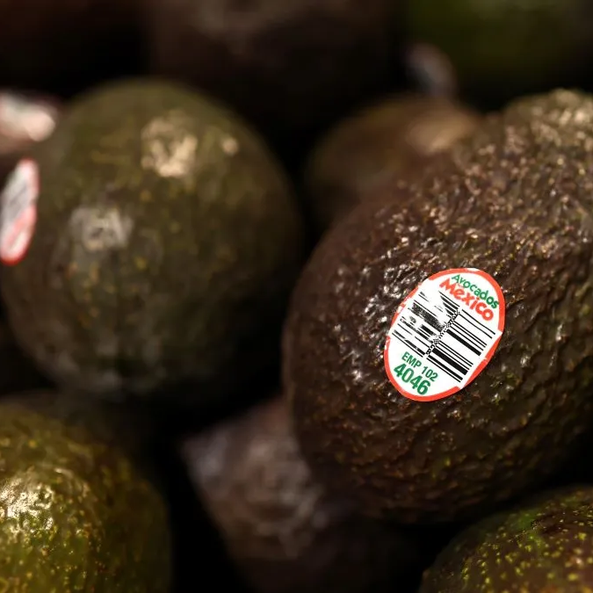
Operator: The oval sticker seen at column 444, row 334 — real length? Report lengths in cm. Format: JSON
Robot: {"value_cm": 2.9}
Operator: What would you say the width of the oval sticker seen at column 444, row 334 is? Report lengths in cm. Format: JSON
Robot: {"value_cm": 2.0}
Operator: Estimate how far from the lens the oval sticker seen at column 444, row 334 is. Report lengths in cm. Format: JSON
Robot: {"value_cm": 18.7}
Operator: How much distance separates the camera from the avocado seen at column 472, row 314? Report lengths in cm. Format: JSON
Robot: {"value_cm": 18.7}
